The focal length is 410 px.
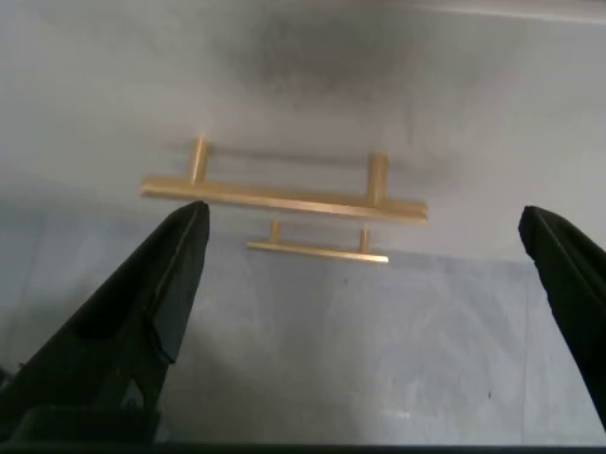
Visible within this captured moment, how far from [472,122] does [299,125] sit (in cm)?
7.9

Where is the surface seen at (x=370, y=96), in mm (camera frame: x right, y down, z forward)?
(28, -53, 166)

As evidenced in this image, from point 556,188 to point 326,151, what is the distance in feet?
0.469

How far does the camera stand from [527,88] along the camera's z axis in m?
0.145

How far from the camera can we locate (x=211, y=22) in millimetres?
135

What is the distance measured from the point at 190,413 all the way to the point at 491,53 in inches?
25.51

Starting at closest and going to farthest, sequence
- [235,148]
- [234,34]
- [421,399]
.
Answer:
1. [234,34]
2. [235,148]
3. [421,399]

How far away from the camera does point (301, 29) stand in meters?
0.132

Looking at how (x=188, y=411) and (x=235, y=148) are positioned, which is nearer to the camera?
(x=235, y=148)

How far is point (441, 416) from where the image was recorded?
0.580 metres

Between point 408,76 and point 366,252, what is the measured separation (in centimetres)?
33.2

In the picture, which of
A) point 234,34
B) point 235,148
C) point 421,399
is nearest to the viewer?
point 234,34

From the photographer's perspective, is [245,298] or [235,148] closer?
[235,148]

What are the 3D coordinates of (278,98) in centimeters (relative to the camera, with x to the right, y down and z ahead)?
(-1.0, -5.4, 17.7)

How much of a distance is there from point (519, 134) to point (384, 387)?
49.8 cm

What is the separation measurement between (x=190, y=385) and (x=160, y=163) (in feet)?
1.489

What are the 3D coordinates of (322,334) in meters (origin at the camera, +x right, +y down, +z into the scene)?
(0.030, 0.161, 0.619)

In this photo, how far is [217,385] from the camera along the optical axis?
62.6 cm

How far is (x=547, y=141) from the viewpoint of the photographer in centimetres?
18.3

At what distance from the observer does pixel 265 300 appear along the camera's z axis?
2.105 feet

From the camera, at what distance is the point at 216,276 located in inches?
25.90

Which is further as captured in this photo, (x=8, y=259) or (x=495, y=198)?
(x=8, y=259)

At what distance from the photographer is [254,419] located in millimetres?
612
